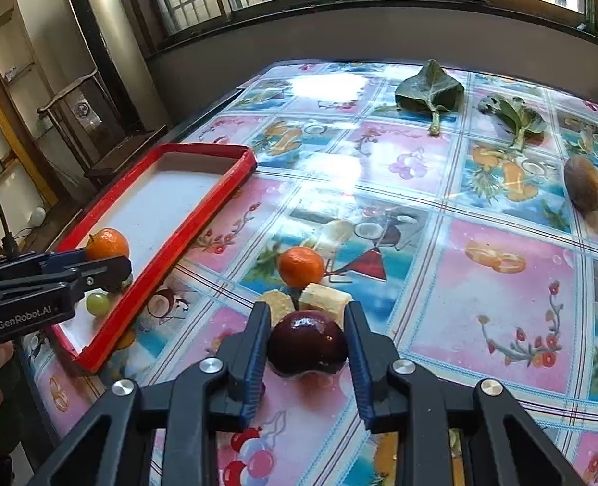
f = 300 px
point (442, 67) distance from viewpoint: 420 mm
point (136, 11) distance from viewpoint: 1301 mm
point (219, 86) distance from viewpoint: 1563 mm
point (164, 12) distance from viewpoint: 1439 mm
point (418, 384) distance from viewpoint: 66 mm
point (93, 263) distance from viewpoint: 160 mm
